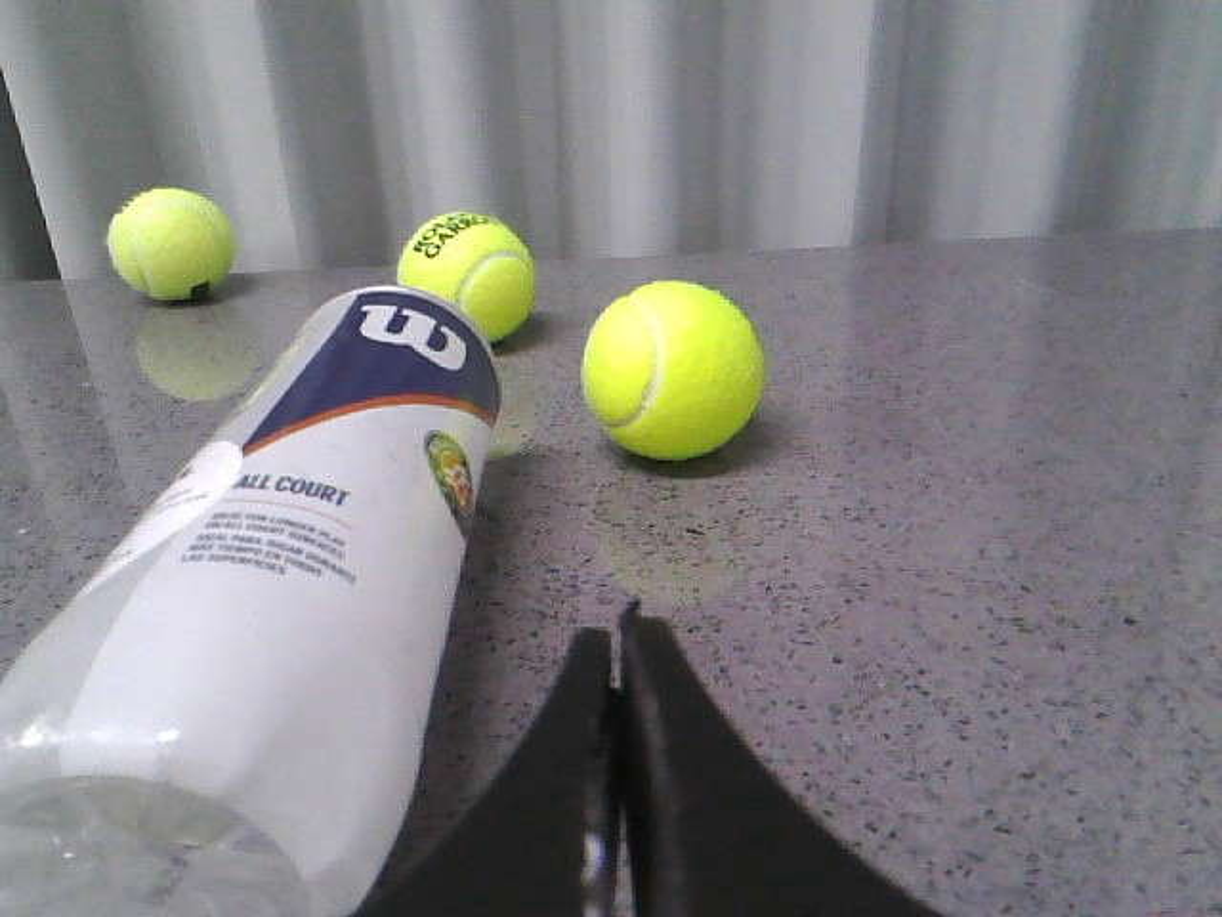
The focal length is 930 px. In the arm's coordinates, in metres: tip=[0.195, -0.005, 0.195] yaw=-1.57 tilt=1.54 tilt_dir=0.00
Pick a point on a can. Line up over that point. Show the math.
Can: at (289, 595)
Spot straight below the gripper: below the picture
Offset right in the picture ≈ -0.061 m
Offset up in the picture ≈ 0.049 m
Picture right, in the arm's axes = (cos(yaw), sin(yaw)) = (cos(-1.57), sin(-1.57)) = (0.001, -1.000)
Picture up, in the arm's axes = (-sin(yaw), cos(yaw)) = (1.000, 0.001)
Move = offset right × picture right + offset up × picture up = -0.061 × (0.001, -1.000) + 0.049 × (1.000, 0.001) = (0.049, 0.061) m
Goal = tip + move = (0.195, -0.005) + (0.049, 0.061) = (0.244, 0.056) m
Length of the move = √(0.049² + 0.061²) = 0.078 m
Already lined up (within 0.02 m)? 0.078 ≥ 0.02, so no
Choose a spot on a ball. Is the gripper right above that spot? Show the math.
Ball: at (673, 373)
Spot straight below the gripper: below the picture
Offset right in the picture ≈ 0.017 m
Offset up in the picture ≈ 0.202 m
Picture right, in the arm's axes = (cos(yaw), sin(yaw)) = (cos(-1.57), sin(-1.57)) = (0.001, -1.000)
Picture up, in the arm's axes = (-sin(yaw), cos(yaw)) = (1.000, 0.001)
Move = offset right × picture right + offset up × picture up = 0.017 × (0.001, -1.000) + 0.202 × (1.000, 0.001) = (0.202, -0.017) m
Goal = tip + move = (0.195, -0.005) + (0.202, -0.017) = (0.397, -0.022) m
Length of the move = √(0.202² + (-0.017)²) = 0.203 m
Lined up (within 0.02 m)? 0.203 ≥ 0.02, so no
